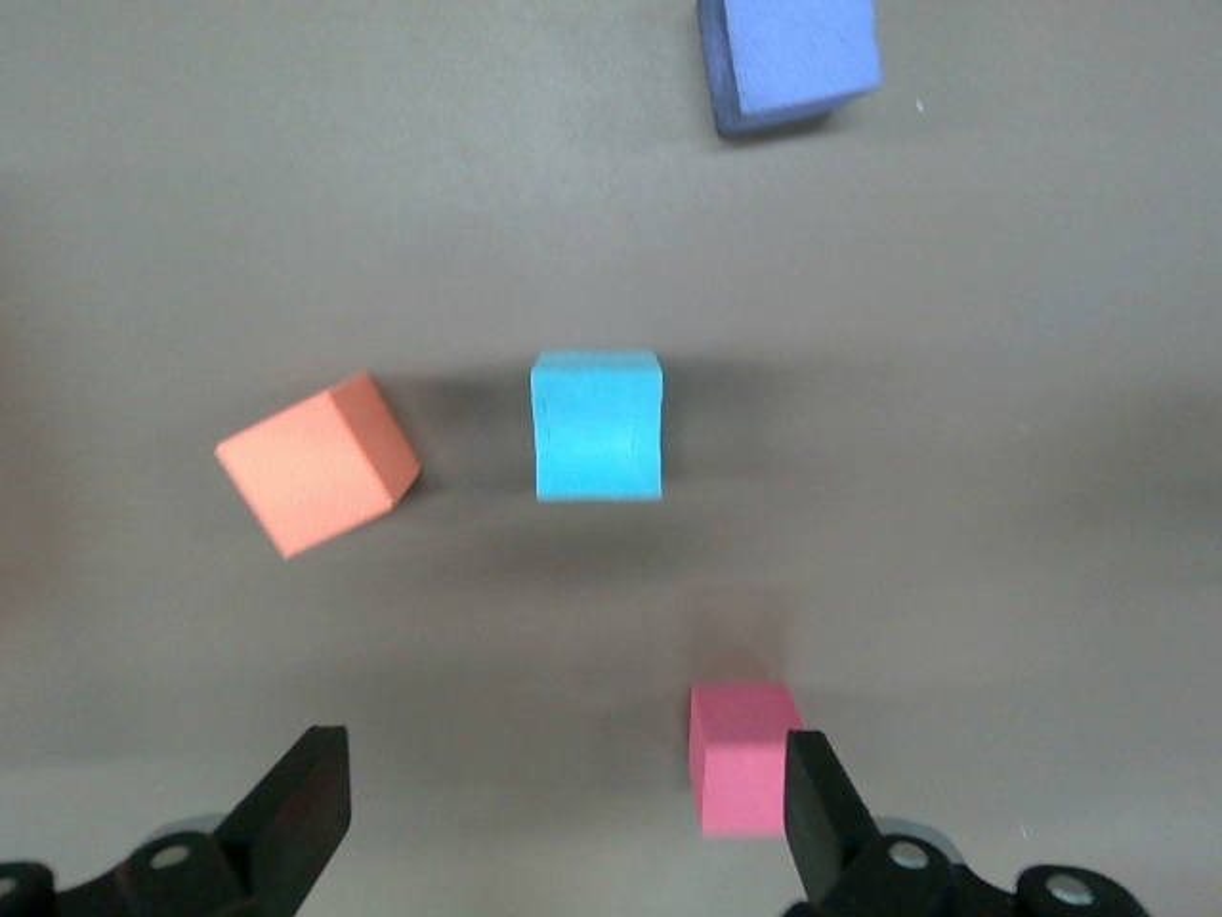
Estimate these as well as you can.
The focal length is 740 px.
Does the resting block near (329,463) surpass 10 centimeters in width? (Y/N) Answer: N
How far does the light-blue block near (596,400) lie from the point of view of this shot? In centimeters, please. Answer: 33.5 centimeters
